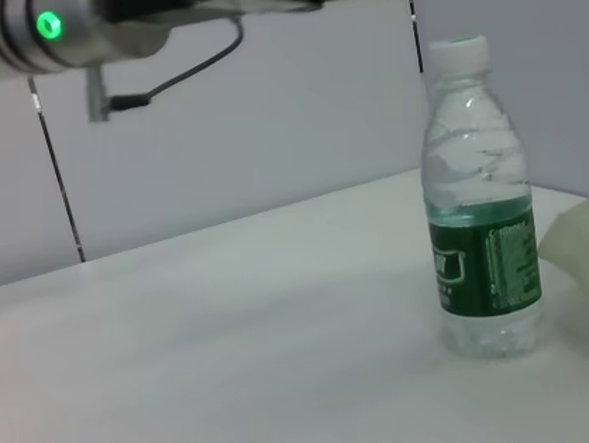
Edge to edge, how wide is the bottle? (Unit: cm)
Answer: 6 cm
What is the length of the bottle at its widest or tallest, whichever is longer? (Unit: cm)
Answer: 18 cm
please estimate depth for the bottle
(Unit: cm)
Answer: 46 cm
